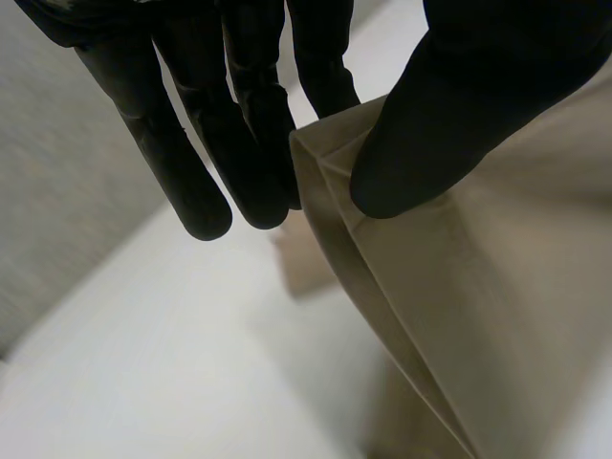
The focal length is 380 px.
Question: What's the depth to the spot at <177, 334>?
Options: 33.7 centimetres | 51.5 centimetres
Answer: 51.5 centimetres

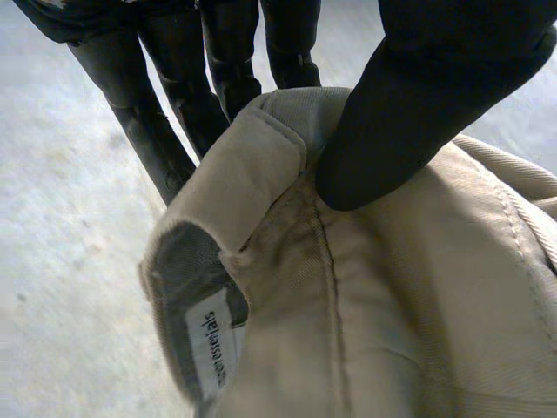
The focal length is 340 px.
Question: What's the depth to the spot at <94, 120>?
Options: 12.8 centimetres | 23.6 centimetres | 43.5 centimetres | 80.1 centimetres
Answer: 80.1 centimetres

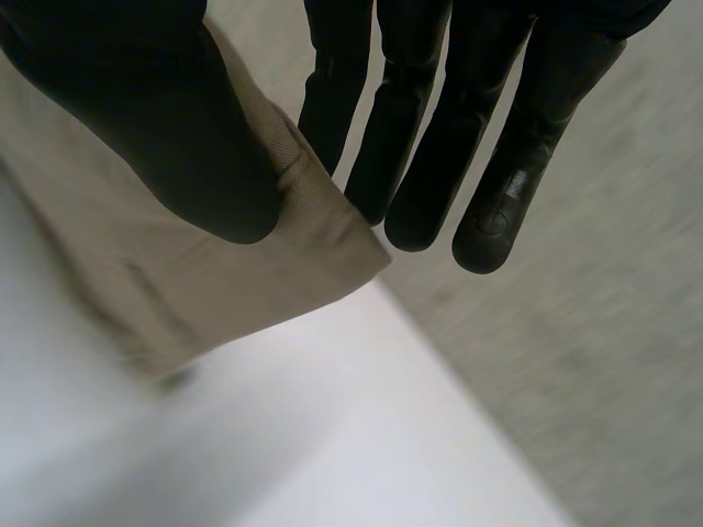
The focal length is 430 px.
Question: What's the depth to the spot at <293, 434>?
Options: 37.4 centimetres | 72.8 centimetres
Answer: 37.4 centimetres

